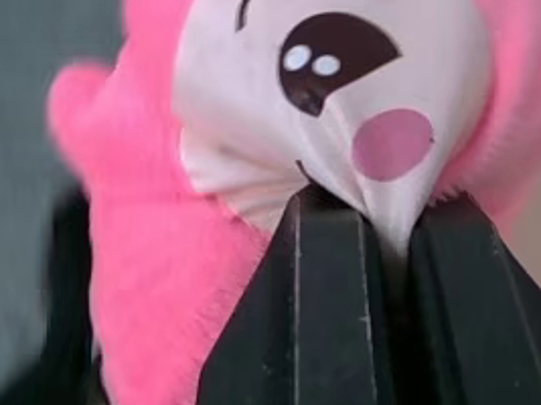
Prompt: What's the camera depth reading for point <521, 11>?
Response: 9.9 cm

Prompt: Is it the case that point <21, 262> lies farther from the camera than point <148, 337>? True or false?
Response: True

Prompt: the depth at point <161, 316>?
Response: 11.5 cm

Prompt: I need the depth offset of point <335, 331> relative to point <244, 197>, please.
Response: -4.1 cm

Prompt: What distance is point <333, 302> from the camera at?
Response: 7.0 cm

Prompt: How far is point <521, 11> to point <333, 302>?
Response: 5.1 cm

